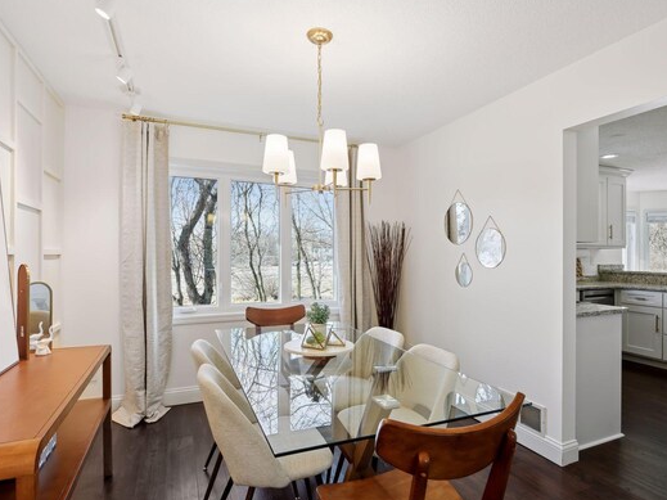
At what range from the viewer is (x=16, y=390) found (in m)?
1.53

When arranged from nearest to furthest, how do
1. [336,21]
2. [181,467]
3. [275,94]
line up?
[336,21], [181,467], [275,94]

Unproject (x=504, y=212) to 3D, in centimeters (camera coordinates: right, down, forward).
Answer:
(128, -28, 293)

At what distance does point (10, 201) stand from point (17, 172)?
198 mm

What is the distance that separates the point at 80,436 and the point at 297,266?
8.04 feet

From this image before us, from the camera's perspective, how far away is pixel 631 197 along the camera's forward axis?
742 centimetres

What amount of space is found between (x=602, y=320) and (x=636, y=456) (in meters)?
0.89

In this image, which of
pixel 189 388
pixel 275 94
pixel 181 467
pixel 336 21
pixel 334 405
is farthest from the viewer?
pixel 189 388

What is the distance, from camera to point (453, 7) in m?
1.90

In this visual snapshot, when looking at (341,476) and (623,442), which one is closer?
(341,476)

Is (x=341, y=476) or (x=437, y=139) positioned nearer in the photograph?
(x=341, y=476)

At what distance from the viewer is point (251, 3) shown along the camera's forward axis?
1.92 m

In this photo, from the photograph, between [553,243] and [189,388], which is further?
[189,388]

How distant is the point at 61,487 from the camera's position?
1568 millimetres

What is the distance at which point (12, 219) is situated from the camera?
2.28m

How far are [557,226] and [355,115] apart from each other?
182 cm

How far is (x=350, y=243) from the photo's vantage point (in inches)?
159

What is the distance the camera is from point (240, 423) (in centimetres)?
148

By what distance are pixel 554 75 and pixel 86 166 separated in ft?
11.6

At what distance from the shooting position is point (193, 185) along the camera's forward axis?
3831 millimetres

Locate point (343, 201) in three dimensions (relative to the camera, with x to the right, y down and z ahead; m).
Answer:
(0.11, -0.49, 4.04)

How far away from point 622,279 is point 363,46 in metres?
5.01

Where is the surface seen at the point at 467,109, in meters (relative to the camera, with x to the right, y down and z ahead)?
(1.10, -1.14, 3.23)
